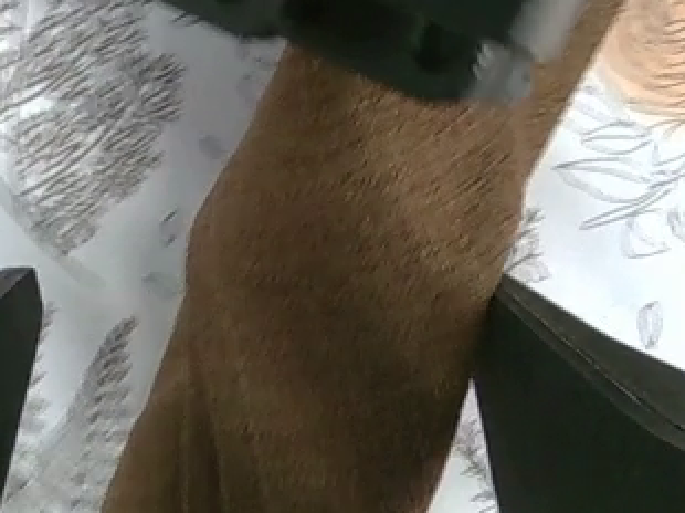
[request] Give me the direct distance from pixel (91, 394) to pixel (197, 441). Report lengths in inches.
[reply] 1.6
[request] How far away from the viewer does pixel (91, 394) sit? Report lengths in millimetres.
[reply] 180
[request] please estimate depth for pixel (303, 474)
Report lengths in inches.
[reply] 5.7
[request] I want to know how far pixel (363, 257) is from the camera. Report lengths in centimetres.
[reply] 13.4
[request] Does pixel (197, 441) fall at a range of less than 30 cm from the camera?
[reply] yes
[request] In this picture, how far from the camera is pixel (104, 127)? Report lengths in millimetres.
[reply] 169
